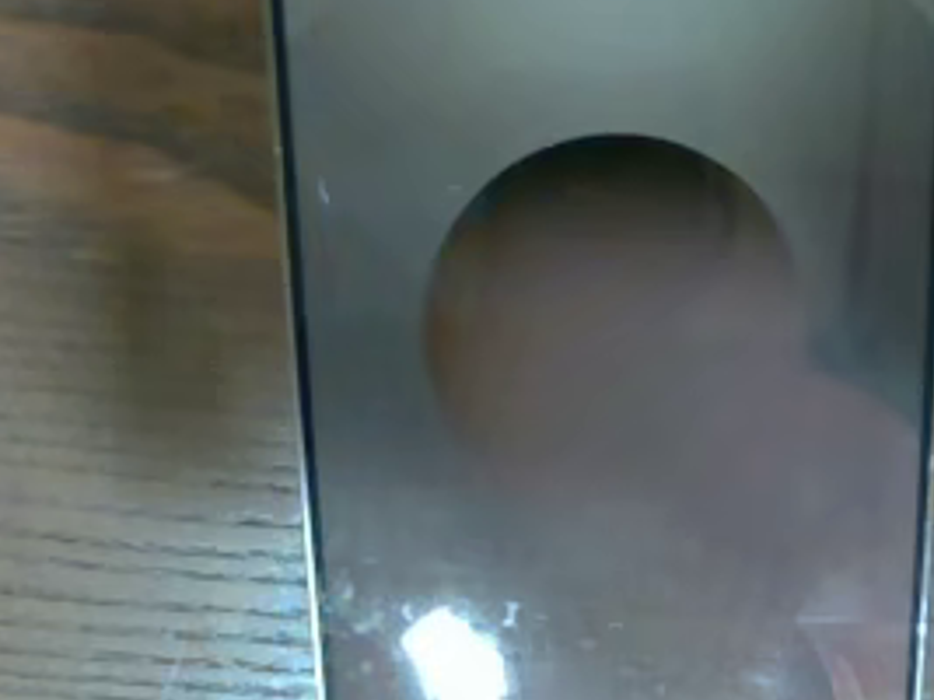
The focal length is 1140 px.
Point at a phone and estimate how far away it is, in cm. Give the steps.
Position in the image: (617, 57)
Edges: (306, 465), (928, 465)
Span in pixels = 928 - 306 = 622 px
Actual span ≈ 7.6 cm
Depth = focal length * actual span / span in pixels = 1140 * 7.6 / 622 = 13.9 cm
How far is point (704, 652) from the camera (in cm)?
14.4
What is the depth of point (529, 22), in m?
0.13
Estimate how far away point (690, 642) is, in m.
0.14
